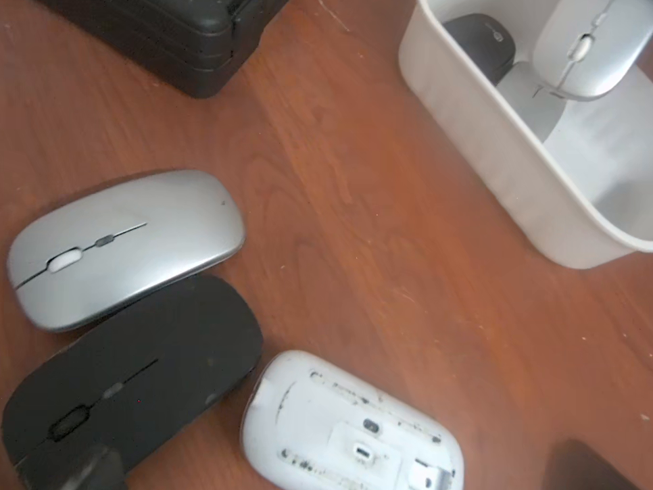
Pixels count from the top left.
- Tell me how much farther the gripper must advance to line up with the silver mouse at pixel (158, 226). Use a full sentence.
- The gripper's remaining advance to be level with the silver mouse at pixel (158, 226) is 0.137 m.
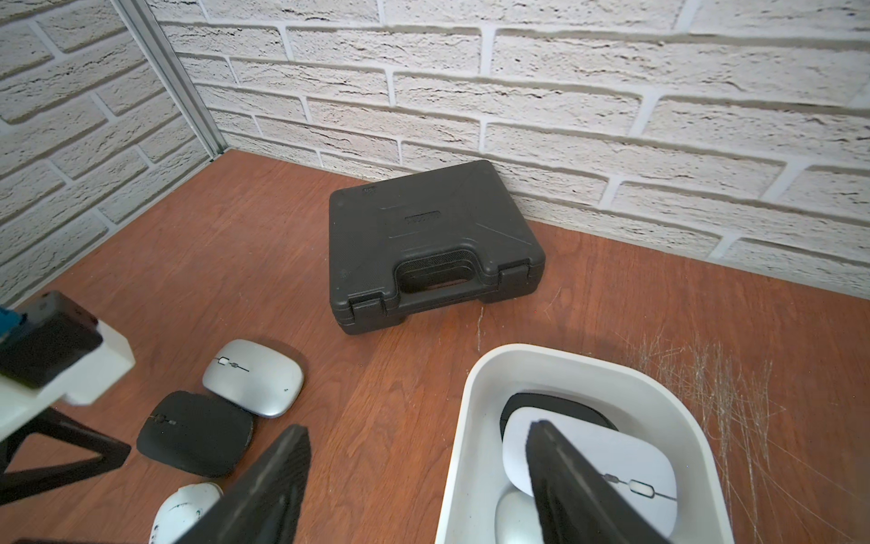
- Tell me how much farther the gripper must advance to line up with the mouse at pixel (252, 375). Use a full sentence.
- The gripper's remaining advance to be level with the mouse at pixel (252, 375) is 0.177 m.
